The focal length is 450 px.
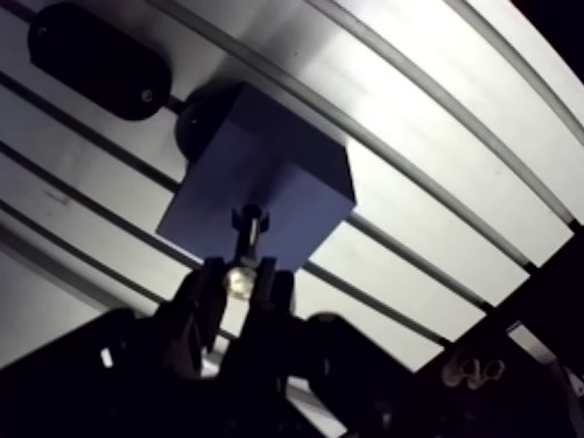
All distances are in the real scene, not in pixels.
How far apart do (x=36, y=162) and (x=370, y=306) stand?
275 mm

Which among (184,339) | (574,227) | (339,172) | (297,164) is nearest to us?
(184,339)

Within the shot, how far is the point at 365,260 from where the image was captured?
1.038 ft

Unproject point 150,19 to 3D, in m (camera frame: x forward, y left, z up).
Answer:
(0.234, 0.084, 0.117)

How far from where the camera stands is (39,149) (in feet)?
0.911

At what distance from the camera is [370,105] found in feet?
0.842

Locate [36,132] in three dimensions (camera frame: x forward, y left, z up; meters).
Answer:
(0.271, 0.178, 0.061)

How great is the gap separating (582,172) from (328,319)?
0.251 m

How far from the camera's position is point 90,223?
309mm

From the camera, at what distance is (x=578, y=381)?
1.940 metres

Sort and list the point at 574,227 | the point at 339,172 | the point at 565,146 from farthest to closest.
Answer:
the point at 574,227
the point at 565,146
the point at 339,172

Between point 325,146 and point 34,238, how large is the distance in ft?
0.807

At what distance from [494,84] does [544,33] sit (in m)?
0.048

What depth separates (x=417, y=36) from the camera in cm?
23.3

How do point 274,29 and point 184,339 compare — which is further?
point 274,29

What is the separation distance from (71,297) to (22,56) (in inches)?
7.54

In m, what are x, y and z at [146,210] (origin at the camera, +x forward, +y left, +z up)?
(0.301, 0.102, 0.006)

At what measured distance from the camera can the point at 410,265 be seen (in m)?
0.318

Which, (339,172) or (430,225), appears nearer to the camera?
(339,172)

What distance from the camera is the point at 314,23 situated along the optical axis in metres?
0.233

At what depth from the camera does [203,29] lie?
24.3 centimetres

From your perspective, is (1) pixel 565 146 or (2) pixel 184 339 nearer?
(2) pixel 184 339

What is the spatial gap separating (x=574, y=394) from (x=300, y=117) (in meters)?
2.253
